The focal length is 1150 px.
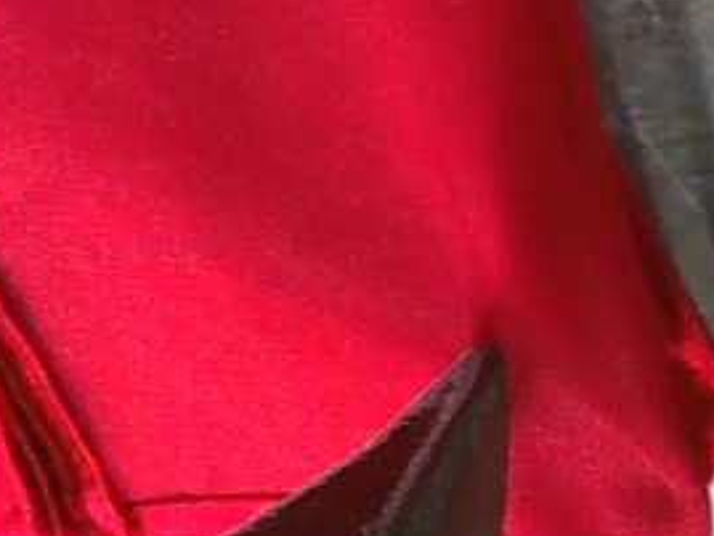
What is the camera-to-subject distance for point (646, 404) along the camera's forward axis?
0.468ft

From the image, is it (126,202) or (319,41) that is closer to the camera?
(319,41)

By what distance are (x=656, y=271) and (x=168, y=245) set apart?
64mm

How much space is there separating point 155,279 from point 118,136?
22mm

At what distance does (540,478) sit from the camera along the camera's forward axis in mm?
158

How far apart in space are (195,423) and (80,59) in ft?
0.197

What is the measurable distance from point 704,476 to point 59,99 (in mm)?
94

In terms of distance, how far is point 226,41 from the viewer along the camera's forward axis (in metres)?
0.136

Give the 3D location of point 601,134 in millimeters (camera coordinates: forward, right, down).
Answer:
(127, 27, -15)

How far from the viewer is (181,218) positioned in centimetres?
15.5

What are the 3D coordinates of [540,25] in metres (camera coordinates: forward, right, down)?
(0.120, 0.019, -0.026)

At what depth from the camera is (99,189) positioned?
0.514 feet

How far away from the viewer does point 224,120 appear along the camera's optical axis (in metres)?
0.143

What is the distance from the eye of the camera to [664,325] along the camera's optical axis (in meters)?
0.139

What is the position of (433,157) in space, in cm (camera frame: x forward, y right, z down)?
(13.4, 0.9, -1.3)

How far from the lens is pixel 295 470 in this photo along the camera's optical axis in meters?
0.180

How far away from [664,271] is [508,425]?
29 millimetres

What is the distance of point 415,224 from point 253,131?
0.86 inches

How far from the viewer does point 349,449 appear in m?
0.174
